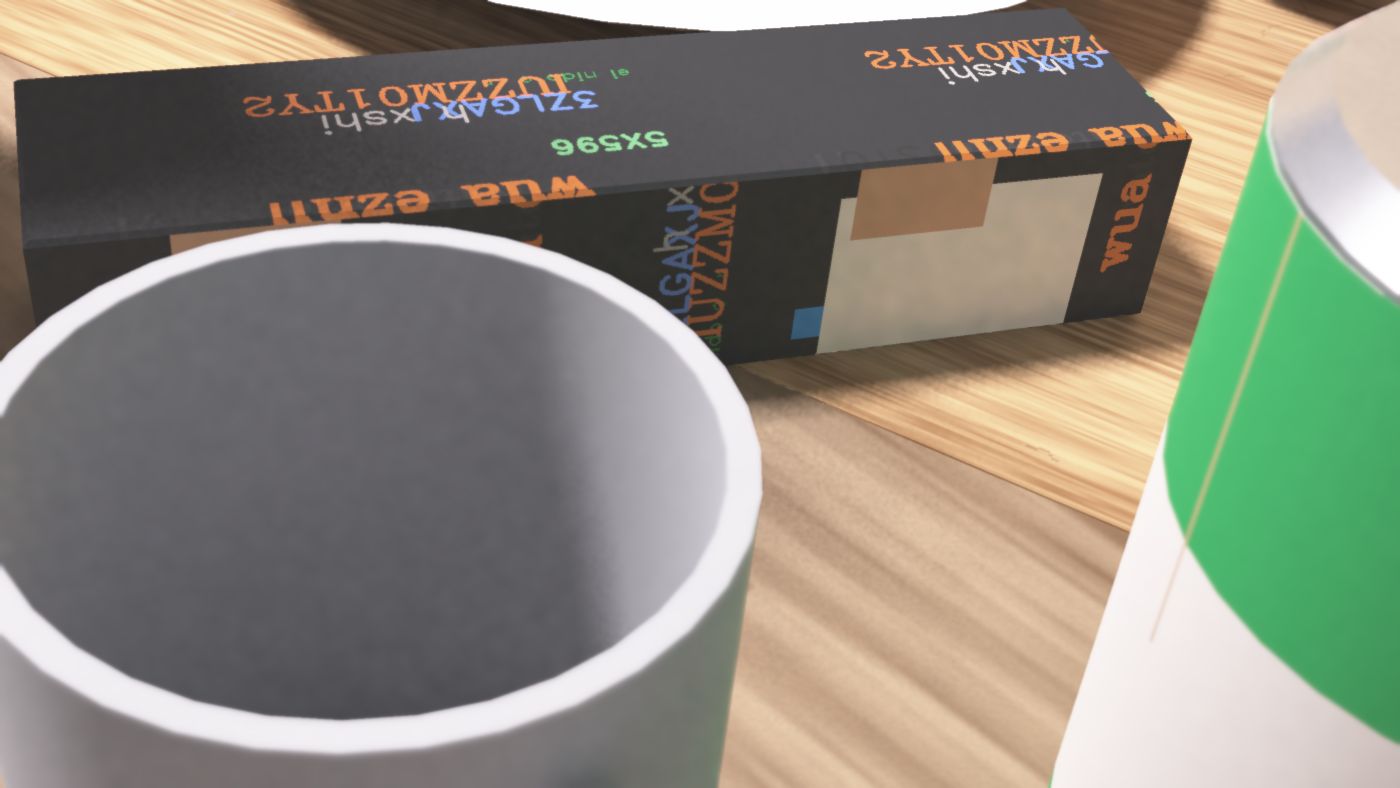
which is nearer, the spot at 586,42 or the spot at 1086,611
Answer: The spot at 1086,611
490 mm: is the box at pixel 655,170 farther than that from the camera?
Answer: No
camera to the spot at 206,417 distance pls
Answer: 186 mm
